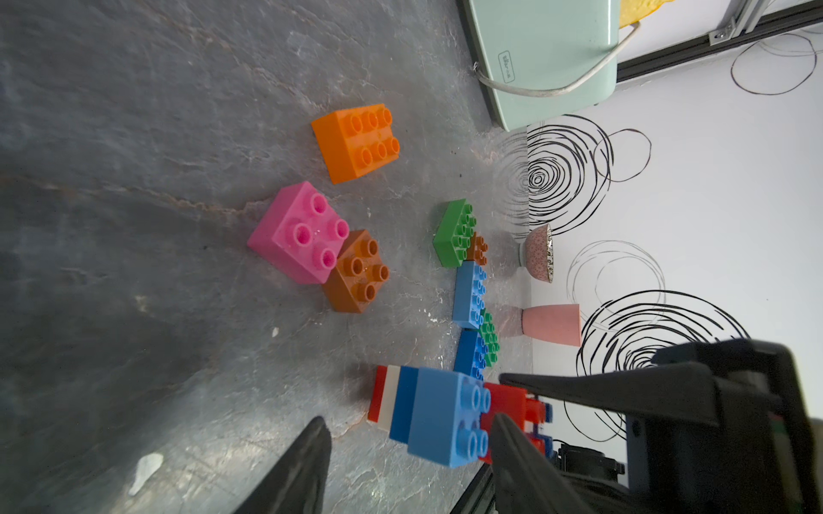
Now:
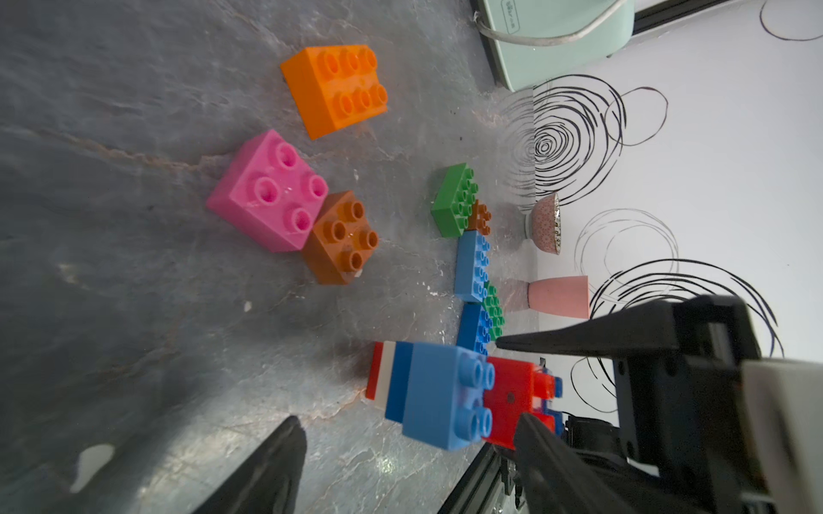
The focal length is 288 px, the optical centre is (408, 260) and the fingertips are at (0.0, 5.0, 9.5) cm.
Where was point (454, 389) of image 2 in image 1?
[456, 410]
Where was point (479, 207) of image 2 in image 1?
[476, 239]
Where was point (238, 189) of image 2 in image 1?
[278, 232]
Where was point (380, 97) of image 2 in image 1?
[393, 148]
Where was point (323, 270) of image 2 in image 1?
[339, 299]
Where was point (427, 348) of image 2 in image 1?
[431, 372]
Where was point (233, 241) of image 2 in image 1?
[267, 275]
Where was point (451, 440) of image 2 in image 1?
[452, 458]
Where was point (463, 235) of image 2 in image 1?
[462, 265]
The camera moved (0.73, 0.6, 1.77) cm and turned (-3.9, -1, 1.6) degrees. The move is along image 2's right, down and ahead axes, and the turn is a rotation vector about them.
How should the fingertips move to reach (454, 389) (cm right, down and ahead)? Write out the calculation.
Match in image 1: (456, 410)
Lens distortion: small
With the camera's turn undone = (456, 410) rotated by (3.9, 1, -1.6) degrees = (463, 385)
Parallax in x = 463 - 454 = 9 px, too small to triangulate
Depth by eye ~ 10.3 cm
Right of the camera ~ 1.7 cm
Down from the camera ~ 4.3 cm
From the fingertips = (right, down, depth) - fingertips = (1.7, 4.3, 10.3) - (0.0, 5.0, 9.5) = (1.7, -0.7, 0.8) cm
Is that point where the fingertips would close? maybe
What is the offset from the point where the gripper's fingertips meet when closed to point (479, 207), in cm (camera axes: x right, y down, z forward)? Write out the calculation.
Match in image 1: (476, 239)
Lens distortion: small, but non-square pixels can throw off triangulation
Depth by eye ~ 29.7 cm
Right of the camera ~ 7.3 cm
Down from the camera ~ -5.1 cm
From the fingertips = (right, down, depth) - fingertips = (7.3, -5.1, 29.7) - (0.0, 5.0, 9.5) = (7.3, -10.1, 20.2) cm
Is that point where the fingertips would close? no
